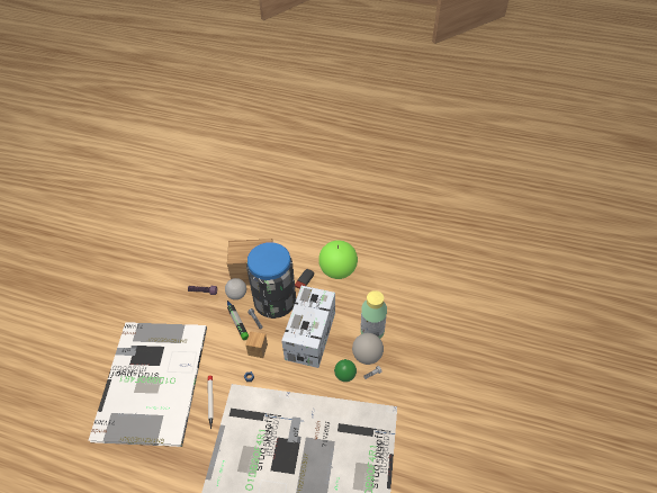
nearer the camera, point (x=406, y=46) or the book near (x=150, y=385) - the book near (x=150, y=385)
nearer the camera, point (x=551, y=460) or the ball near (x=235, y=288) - point (x=551, y=460)
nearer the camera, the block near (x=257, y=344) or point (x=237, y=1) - the block near (x=257, y=344)
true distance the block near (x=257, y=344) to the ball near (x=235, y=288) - 13.4cm
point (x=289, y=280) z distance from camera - 105.8cm
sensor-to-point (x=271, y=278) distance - 102.5cm
